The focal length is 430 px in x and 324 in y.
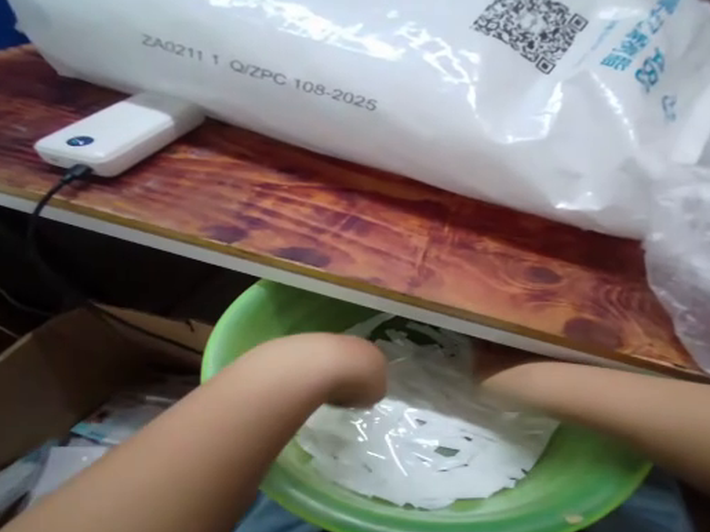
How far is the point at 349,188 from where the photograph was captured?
43.0cm

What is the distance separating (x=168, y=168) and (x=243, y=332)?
9.04 inches

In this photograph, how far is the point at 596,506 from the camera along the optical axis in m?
0.22

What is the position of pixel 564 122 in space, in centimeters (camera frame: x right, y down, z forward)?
(15.6, -13.9, 32.1)

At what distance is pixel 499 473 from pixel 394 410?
0.12 meters

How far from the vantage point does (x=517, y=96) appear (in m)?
0.34

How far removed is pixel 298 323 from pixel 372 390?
0.18 m

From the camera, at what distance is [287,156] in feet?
1.55

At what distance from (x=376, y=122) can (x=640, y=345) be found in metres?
0.30

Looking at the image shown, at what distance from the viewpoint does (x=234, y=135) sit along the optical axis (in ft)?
1.63

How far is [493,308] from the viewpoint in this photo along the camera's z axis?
31.1 centimetres

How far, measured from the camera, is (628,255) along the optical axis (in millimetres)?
355

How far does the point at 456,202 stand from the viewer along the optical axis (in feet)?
1.36

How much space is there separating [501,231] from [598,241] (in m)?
0.09

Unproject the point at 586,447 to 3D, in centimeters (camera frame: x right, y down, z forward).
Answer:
(19.2, 20.0, 31.4)

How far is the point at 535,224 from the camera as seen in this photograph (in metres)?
0.39

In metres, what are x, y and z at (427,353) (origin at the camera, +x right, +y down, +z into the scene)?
(0.080, 0.127, 0.454)

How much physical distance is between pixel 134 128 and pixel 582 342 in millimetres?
459
